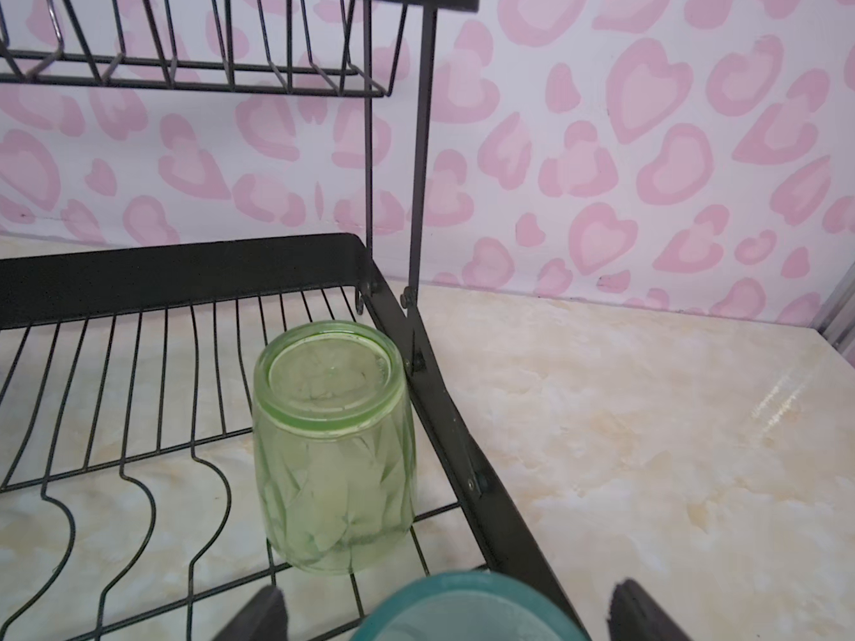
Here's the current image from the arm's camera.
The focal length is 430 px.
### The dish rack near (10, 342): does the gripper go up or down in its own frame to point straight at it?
down

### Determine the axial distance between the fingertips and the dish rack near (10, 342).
232 mm

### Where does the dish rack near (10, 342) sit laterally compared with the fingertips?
left: 331 mm

